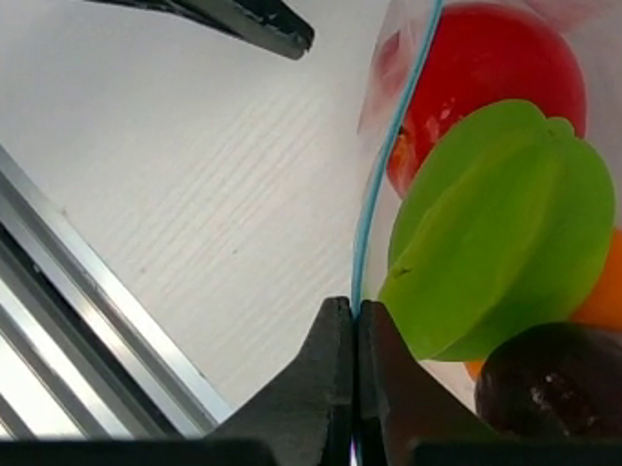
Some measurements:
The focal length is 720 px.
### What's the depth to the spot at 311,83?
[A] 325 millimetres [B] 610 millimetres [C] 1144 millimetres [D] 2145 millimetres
A

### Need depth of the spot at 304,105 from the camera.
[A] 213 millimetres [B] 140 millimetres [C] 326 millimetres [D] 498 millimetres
C

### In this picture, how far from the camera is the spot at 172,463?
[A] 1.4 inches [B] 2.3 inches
A

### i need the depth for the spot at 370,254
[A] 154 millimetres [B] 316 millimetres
B

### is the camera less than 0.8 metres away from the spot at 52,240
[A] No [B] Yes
B

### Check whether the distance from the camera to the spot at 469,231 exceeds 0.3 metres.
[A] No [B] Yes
A

